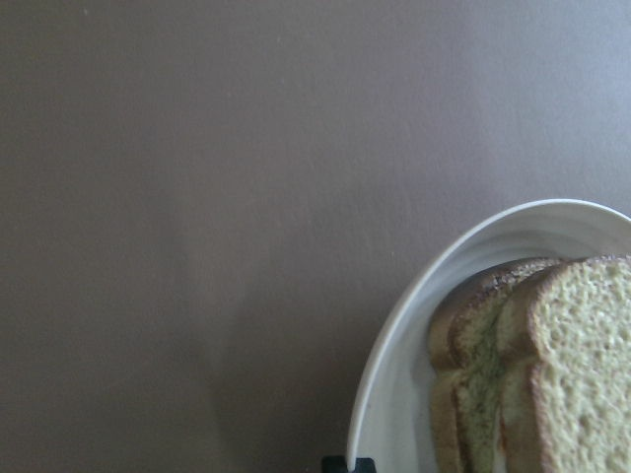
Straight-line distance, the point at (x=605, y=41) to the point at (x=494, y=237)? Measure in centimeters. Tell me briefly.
The point at (x=605, y=41) and the point at (x=494, y=237) are 14.3 cm apart.

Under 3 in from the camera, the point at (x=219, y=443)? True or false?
False

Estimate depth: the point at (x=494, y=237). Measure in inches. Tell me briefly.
The distance between the lens and the point at (x=494, y=237) is 7.4 in.

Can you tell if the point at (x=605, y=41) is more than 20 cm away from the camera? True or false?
True

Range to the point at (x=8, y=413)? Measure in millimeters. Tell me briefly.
The depth of the point at (x=8, y=413) is 143 mm.

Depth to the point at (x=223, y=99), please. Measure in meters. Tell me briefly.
The point at (x=223, y=99) appears at a camera distance of 0.174 m.

